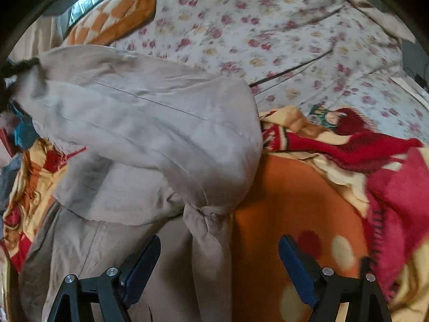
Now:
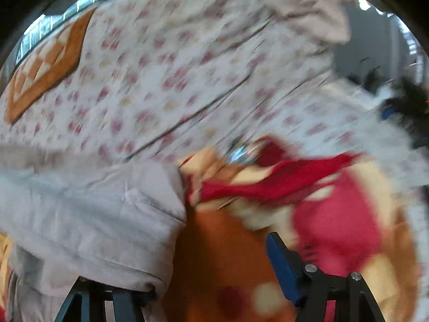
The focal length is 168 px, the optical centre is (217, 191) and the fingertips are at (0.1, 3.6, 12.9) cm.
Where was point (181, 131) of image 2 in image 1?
[266, 86]
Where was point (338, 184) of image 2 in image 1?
[409, 161]
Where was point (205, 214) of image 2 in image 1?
[288, 162]
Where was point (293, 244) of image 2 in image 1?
[365, 206]
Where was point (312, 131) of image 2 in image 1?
[386, 114]
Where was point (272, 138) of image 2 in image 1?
[352, 110]
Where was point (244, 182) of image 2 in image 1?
[326, 142]
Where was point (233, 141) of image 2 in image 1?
[314, 106]
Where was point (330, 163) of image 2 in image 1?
[403, 143]
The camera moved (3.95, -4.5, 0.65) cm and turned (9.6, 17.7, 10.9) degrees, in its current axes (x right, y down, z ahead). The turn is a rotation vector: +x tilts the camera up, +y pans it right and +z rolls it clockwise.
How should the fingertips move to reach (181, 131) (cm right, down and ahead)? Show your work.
In image 1: (266, 86)
Lens distortion: too large to triangulate
Depth by eye: about 31.2 cm
Right of the camera: about -7.2 cm
Down from the camera: about -12.0 cm
Offset = (right, down, depth) - fingertips = (-7.2, -12.0, 31.2) - (0.1, 3.6, 12.9) = (-7.3, -15.6, 18.3) cm
Between the fingers? no
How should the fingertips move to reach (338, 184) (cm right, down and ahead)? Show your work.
In image 1: (409, 161)
Lens distortion: too large to triangulate
Depth by eye: about 15.4 cm
Right of the camera: about 13.7 cm
Down from the camera: about -0.8 cm
Offset = (right, down, depth) - fingertips = (13.7, -0.8, 15.4) - (0.1, 3.6, 12.9) = (13.6, -4.4, 2.5) cm
Between the fingers? no
